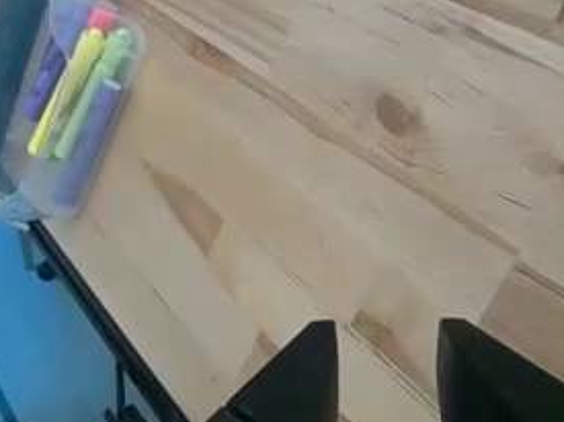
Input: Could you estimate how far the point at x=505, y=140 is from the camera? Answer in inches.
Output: about 12.2 inches
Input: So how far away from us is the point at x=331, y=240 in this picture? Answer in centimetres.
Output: about 38.2 centimetres
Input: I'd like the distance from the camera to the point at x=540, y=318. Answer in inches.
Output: about 11.4 inches
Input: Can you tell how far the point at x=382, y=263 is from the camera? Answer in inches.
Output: about 14.0 inches
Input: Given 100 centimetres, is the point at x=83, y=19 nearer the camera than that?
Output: yes
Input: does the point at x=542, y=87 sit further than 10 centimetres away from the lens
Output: yes
